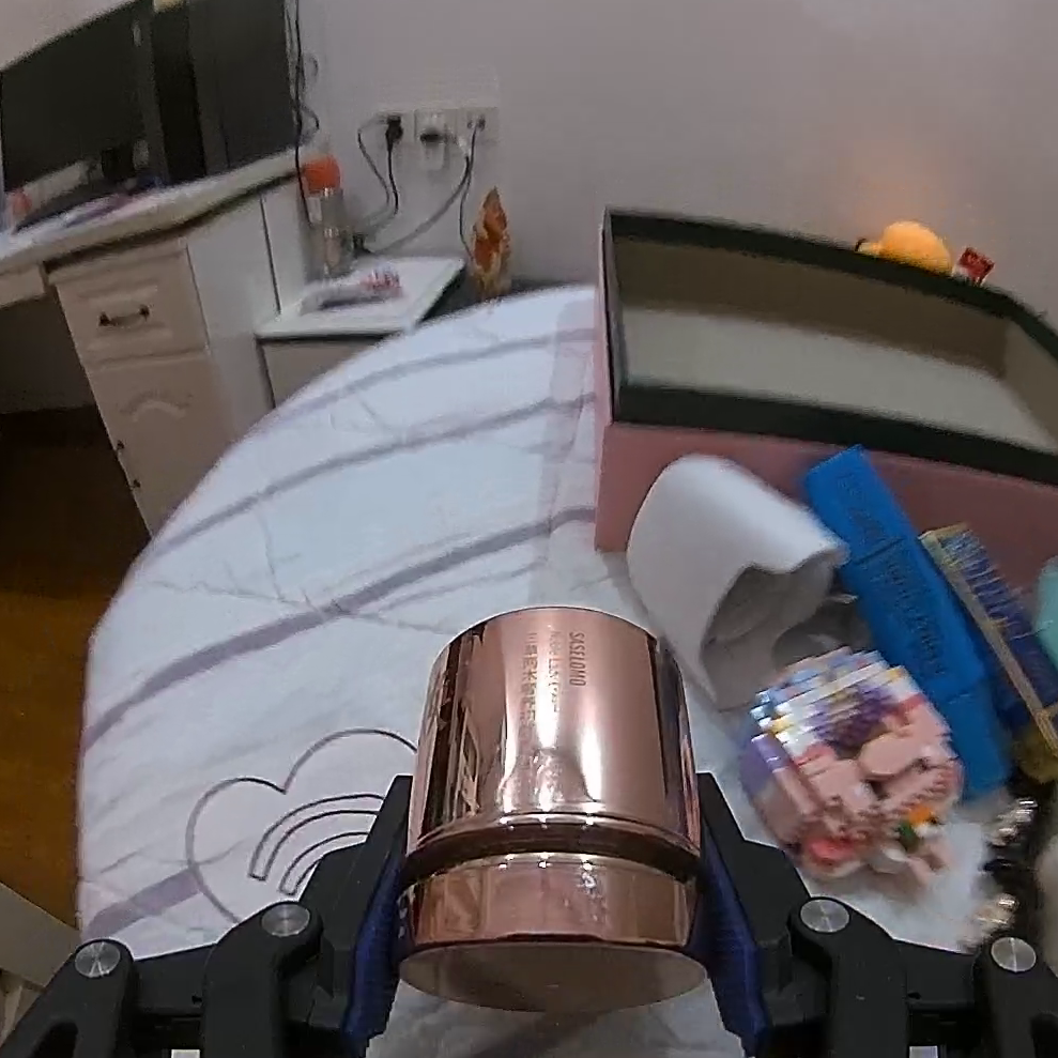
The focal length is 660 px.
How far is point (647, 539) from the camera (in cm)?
17.6
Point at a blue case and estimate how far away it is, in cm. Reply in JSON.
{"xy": [910, 610], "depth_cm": 15.7}
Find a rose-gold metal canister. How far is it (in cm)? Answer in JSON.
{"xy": [553, 813], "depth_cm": 7.9}
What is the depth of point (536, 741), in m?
0.09
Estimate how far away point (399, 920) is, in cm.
8.1
